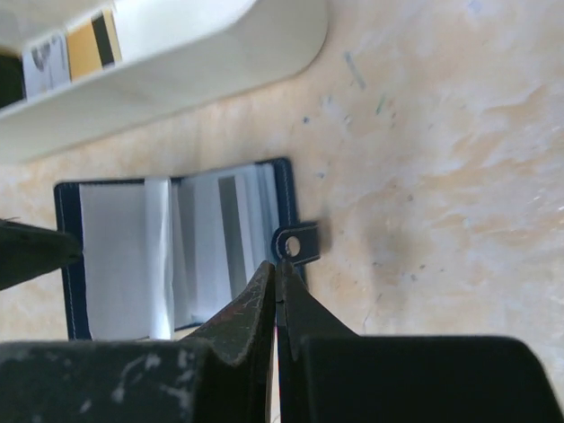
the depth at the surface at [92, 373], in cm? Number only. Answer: 3
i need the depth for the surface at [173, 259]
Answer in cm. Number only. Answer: 25
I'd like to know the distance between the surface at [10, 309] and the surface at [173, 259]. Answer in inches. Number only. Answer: 9
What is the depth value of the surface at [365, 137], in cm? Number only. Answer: 22
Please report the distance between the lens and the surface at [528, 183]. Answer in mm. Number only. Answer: 184
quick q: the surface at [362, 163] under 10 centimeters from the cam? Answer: no
